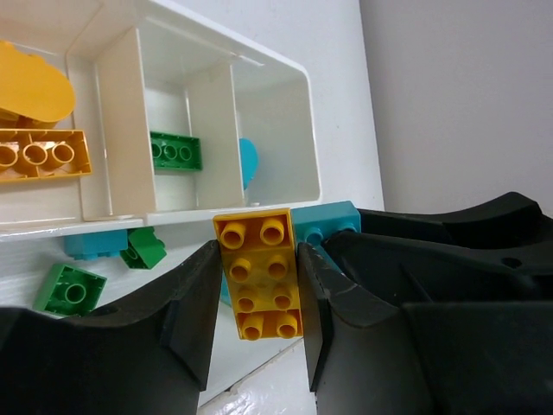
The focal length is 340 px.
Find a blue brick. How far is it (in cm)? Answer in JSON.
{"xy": [87, 246], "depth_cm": 22.4}
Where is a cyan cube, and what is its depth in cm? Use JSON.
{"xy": [315, 224], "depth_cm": 16.2}
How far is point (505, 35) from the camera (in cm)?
61.7
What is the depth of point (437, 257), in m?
0.155
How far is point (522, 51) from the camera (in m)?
0.604
